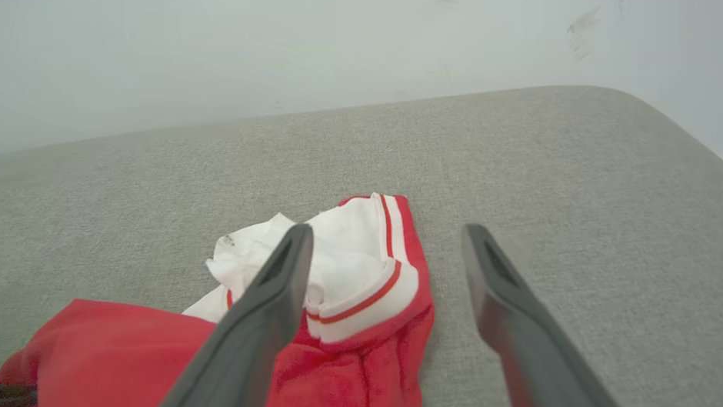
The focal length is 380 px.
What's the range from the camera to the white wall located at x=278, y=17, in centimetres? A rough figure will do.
It's 53 cm away.

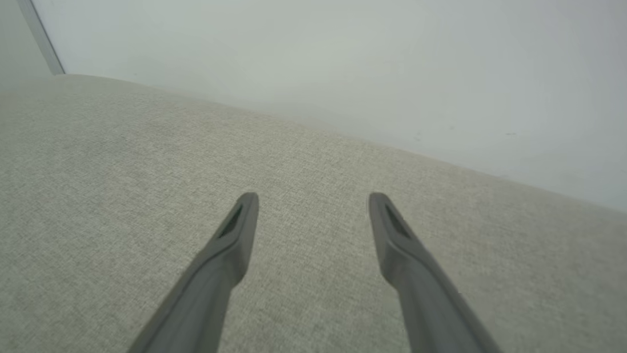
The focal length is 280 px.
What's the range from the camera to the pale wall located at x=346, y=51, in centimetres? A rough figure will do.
It's 40 cm away.

